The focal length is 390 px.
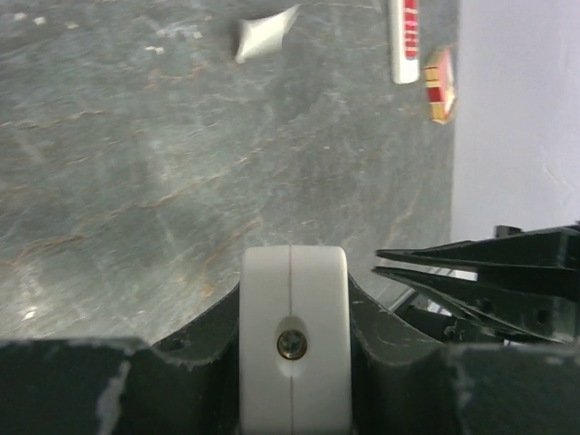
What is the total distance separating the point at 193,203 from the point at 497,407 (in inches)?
9.17

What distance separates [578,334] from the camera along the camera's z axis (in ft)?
0.615

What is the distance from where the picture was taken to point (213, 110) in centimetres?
25.8

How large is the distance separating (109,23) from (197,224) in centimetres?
12.1

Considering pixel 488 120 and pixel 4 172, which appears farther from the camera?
pixel 488 120

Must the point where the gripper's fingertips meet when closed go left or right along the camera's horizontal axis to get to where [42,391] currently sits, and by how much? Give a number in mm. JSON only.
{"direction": "left", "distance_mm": 26}

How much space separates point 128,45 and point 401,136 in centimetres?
39.3

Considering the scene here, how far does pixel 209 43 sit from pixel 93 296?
6.54 inches

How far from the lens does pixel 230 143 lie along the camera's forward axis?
0.898 feet

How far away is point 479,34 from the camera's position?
2.305 feet

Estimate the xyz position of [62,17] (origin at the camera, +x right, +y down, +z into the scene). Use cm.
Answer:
(-10.5, -9.2, 18.2)

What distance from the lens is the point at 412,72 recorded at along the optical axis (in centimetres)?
49.1

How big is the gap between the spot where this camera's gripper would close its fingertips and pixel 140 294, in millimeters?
122

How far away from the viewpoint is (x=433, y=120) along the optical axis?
24.43 inches

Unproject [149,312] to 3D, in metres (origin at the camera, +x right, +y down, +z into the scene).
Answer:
(-0.083, 0.056, 0.234)

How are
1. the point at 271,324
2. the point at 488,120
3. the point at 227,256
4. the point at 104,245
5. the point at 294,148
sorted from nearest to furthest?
the point at 271,324 < the point at 104,245 < the point at 227,256 < the point at 294,148 < the point at 488,120

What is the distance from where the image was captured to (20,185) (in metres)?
0.175

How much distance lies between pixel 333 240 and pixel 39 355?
1.208 ft

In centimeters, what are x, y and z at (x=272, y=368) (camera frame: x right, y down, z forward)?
(-0.3, 2.6, 6.6)

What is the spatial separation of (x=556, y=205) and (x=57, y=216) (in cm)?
77.4

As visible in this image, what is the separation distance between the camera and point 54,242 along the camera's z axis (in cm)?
18.9

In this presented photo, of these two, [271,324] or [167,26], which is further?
[167,26]

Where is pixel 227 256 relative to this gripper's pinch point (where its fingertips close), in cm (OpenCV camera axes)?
(-4.8, 0.9, 13.1)

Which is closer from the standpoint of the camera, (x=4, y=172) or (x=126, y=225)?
(x=4, y=172)

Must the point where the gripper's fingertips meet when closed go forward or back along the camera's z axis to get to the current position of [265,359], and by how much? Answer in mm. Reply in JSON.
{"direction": "back", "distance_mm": 82}

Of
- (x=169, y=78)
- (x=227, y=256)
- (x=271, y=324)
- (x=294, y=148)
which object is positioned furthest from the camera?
(x=294, y=148)

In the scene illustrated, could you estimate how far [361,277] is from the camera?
45.9cm
